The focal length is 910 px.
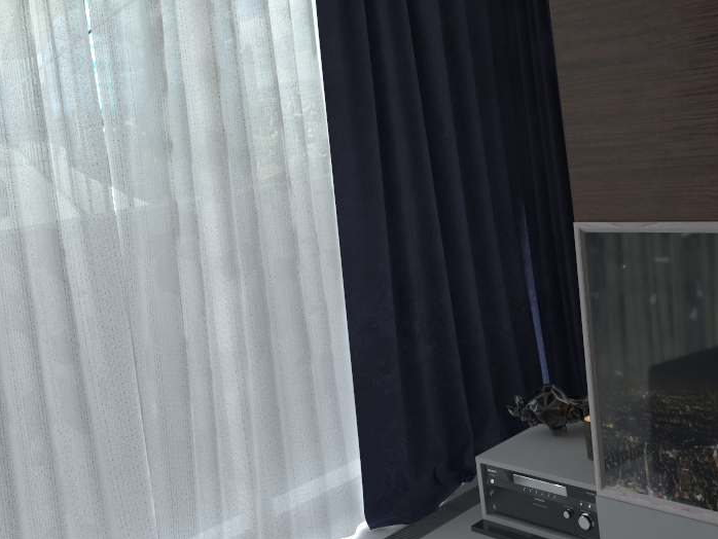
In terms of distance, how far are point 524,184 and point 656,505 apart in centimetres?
208

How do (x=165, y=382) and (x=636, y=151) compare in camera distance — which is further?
(x=165, y=382)

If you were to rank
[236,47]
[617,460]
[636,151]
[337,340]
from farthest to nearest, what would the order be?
[337,340] > [236,47] > [617,460] > [636,151]

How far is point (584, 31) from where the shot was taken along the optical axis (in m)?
2.24

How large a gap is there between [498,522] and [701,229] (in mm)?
1117

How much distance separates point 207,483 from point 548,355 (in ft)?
6.14

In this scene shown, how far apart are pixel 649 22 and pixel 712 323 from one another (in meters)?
0.71

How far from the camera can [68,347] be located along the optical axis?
2.65m

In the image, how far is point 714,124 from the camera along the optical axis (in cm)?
207

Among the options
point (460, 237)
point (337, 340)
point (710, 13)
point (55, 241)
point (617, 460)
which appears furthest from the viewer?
point (460, 237)

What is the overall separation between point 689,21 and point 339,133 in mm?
1568

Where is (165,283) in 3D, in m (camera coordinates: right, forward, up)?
(-0.62, 2.90, -0.04)

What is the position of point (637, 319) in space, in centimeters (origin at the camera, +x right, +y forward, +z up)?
(68, 230, -12)

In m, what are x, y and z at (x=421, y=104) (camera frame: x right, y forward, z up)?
(0.25, 3.64, 0.67)

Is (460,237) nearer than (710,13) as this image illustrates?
No

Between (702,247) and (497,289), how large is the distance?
1888 mm

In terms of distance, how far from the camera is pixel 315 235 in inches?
131

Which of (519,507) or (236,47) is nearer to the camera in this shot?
(519,507)

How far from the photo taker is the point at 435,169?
380 centimetres

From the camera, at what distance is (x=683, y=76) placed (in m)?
2.10

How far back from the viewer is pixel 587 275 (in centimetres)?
238

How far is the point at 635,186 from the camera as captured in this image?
7.36 feet

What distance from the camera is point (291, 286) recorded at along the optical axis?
3.25m
